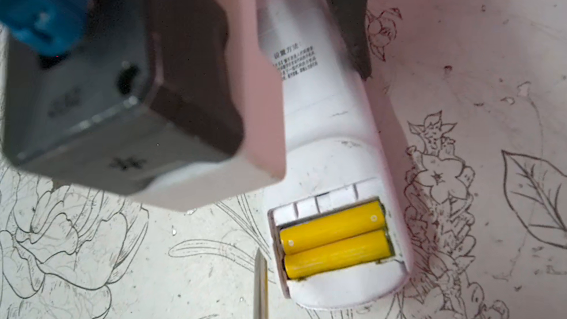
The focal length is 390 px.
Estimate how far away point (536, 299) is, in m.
0.143
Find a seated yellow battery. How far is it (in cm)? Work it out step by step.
Pixel: (357, 220)
Edge pixels: (281, 243), (383, 212)
Apparent span = sqrt((383 - 281)^2 + (243 - 212)^2) = 107 px
Real span: about 4.3 cm
Depth = focal length * real span / apparent span = 390 * 4.3 / 107 = 15.7 cm
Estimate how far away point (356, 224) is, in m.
0.155
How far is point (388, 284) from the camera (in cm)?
14.8
